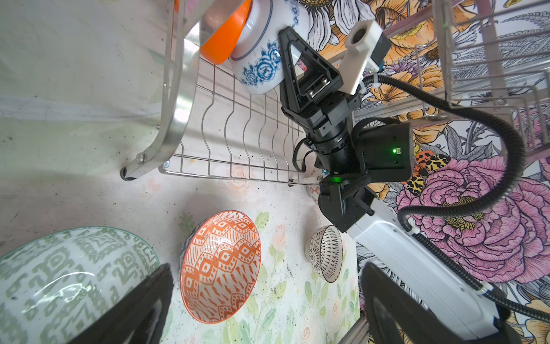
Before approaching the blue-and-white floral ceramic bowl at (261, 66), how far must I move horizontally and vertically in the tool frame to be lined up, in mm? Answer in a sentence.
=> In the gripper's own frame, pointing the fingers straight at the blue-and-white floral ceramic bowl at (261, 66) calls for a shift of 4 mm to the left and 83 mm up.
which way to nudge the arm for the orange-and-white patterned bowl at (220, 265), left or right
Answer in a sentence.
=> The orange-and-white patterned bowl at (220, 265) is positioned to the gripper's left.
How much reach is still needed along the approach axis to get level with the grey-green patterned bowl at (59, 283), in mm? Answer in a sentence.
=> Along the gripper's pointing direction, the grey-green patterned bowl at (59, 283) lies ahead of the fingertips by 46 mm.
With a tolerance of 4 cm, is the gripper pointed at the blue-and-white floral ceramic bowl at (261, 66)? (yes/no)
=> no
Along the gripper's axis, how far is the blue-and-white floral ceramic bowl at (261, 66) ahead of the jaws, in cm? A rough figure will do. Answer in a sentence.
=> Ignoring sideways offset, the blue-and-white floral ceramic bowl at (261, 66) is ahead of the fingertips along the approach axis by 18 cm.
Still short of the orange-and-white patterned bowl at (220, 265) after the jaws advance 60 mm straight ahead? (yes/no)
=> yes
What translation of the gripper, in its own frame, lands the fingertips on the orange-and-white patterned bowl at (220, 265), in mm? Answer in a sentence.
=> Measured from the fingertips in the tool frame, the orange-and-white patterned bowl at (220, 265) lies 67 mm to the left, 158 mm down and 129 mm forward.
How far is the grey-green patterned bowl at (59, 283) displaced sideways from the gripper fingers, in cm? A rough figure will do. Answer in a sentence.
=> The arm's lateral step to align the jaws with the grey-green patterned bowl at (59, 283) is 18 cm to the left.
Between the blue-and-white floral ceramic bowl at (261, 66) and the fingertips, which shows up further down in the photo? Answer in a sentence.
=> In the photo, the fingertips appear further down.
